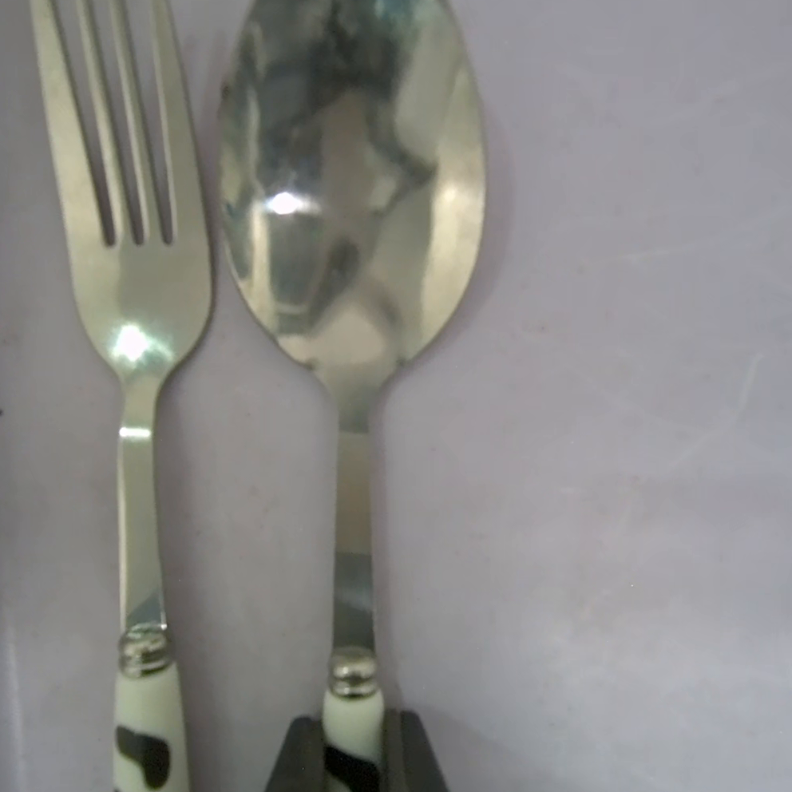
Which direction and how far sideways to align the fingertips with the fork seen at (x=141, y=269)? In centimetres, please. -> 3.5 centimetres to the left
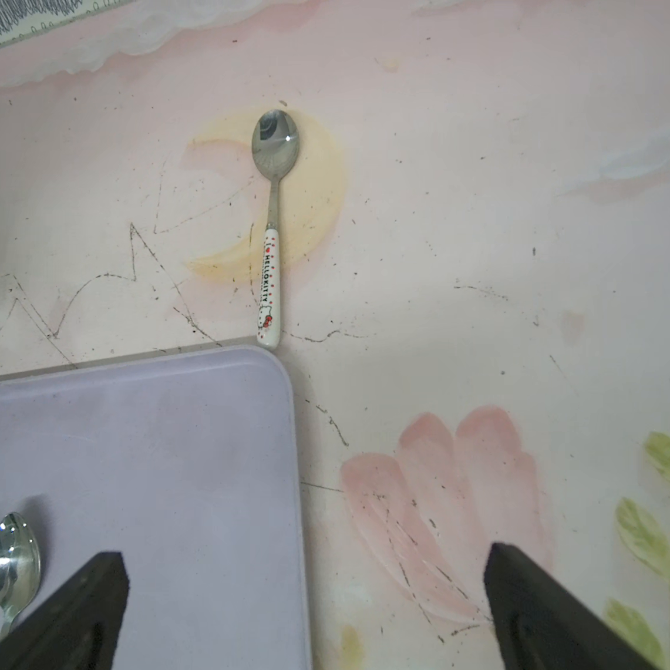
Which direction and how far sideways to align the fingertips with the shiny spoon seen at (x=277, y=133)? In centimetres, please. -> 2.0 centimetres to the left
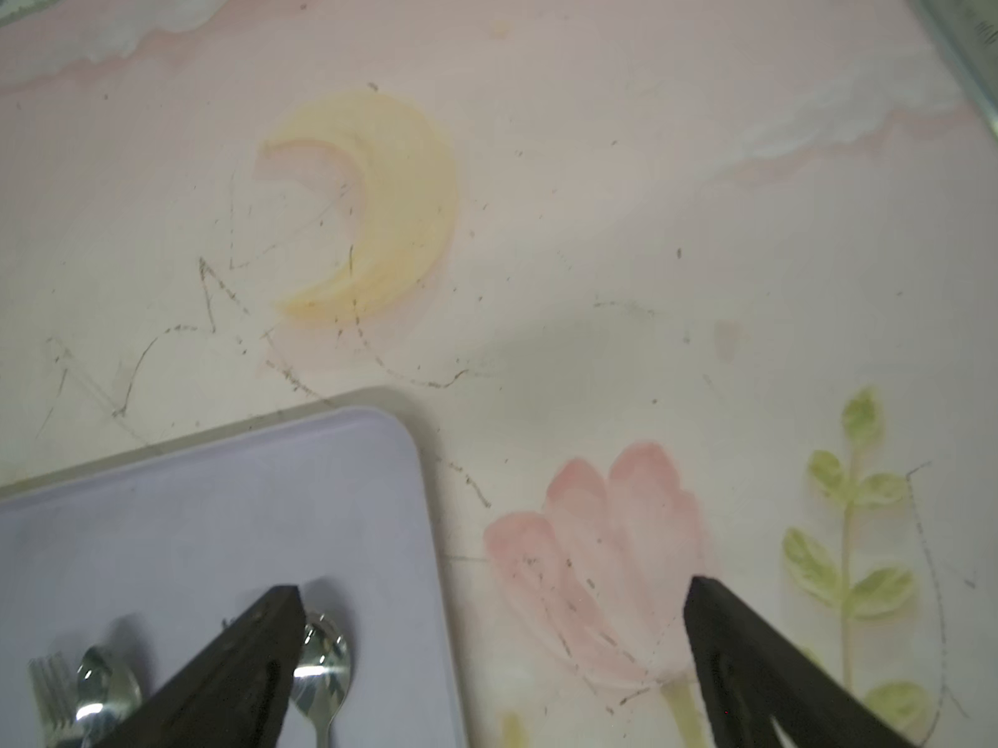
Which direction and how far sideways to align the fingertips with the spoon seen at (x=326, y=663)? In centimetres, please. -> 8.1 centimetres to the left
